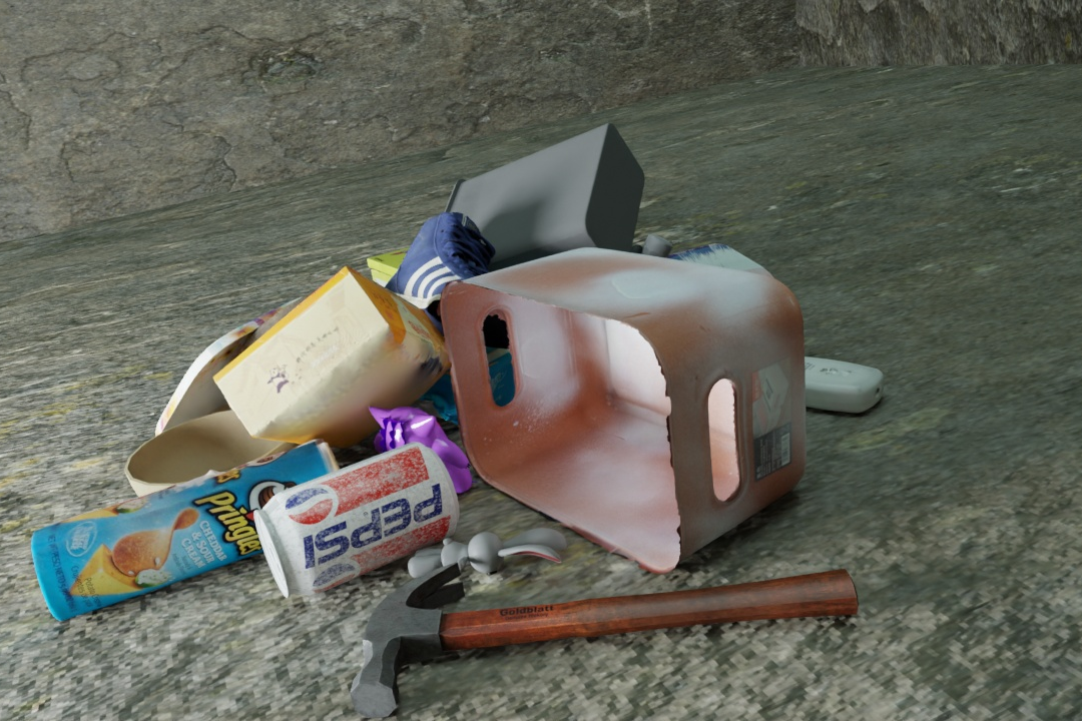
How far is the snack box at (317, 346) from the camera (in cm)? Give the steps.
Edge pixels: (252, 436), (412, 304)
True span parallel to the image plane: about 18.1 cm
Span in the image = sqrt((412 - 252)^2 + (436 - 304)^2) = 207 px
Focal length: about 920 px
Distance from the camera = focal length * true span / span in the image = 920 * 18.1 / 207 = 80.4 cm
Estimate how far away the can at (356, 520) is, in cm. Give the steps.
Edge pixels: (264, 556), (453, 485)
True span parallel to the image plane: about 15.0 cm
Span in the image = sqrt((453 - 264)^2 + (556 - 485)^2) = 202 px
Distance from the camera = focal length * true span / span in the image = 920 * 15.0 / 202 = 68.3 cm
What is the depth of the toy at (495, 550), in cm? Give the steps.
Edge pixels: (409, 558), (566, 546)
True span parallel to the image plane: about 11.2 cm
Span in the image = sqrt((566 - 409)^2 + (558 - 546)^2) = 157 px
Distance from the camera = focal length * true span / span in the image = 920 * 11.2 / 157 = 65.6 cm
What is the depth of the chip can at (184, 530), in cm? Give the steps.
Edge pixels: (34, 569), (337, 468)
True span parallel to the image plane: about 25.0 cm
Span in the image = sqrt((337 - 34)^2 + (569 - 468)^2) = 319 px
Distance from the camera = focal length * true span / span in the image = 920 * 25.0 / 319 = 72.1 cm
